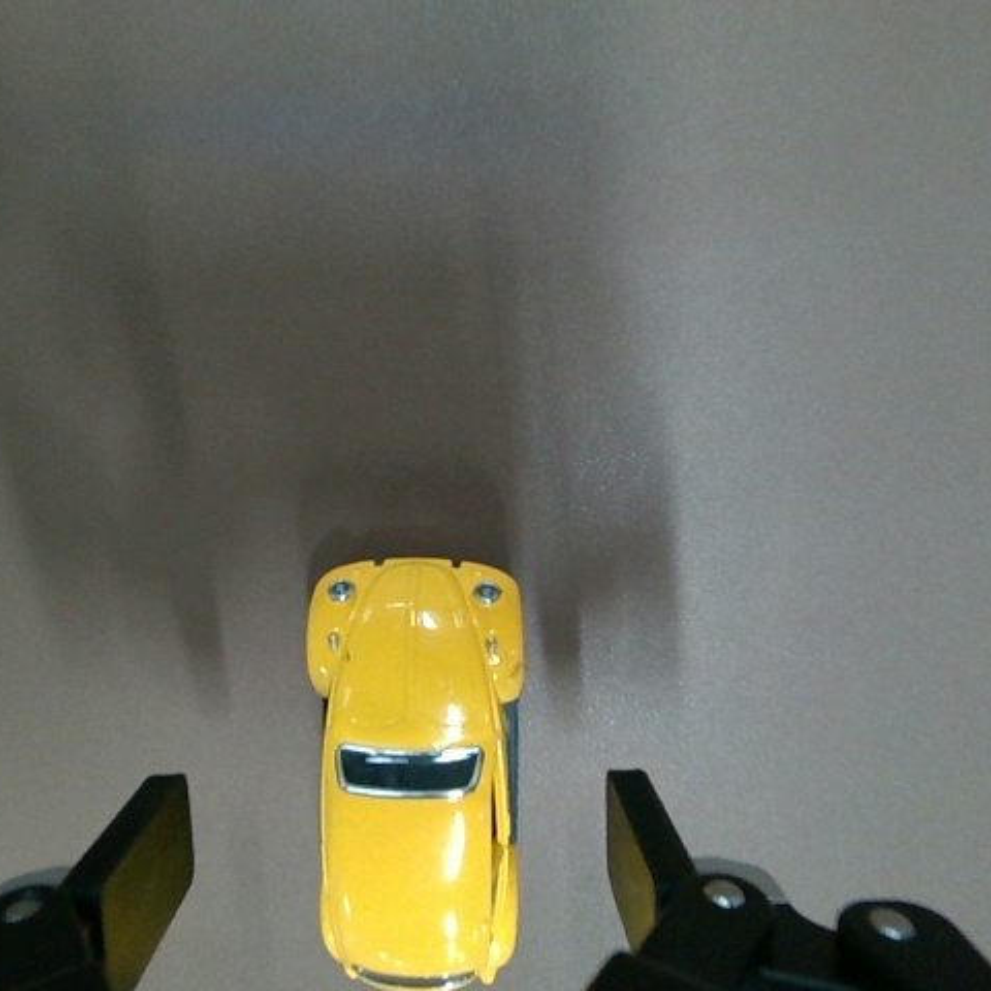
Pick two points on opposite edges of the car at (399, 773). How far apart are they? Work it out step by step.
Physical size ≈ 3.7 cm
Edges: (321, 773), (515, 773)
Size in pixels = 515 − 321 = 194 px
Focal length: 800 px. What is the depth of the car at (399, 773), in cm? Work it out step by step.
Distance from the camera = focal length × physical size ÷ size in pixels = 800 × 3.7 ÷ 194 = 15.3 cm
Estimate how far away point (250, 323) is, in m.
0.17
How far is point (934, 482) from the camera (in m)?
0.17
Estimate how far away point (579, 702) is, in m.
0.19
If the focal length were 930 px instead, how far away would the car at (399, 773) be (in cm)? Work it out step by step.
Distance from the camera = focal length × physical size ÷ size in pixels = 930 × 3.7 ÷ 194 = 17.7 cm
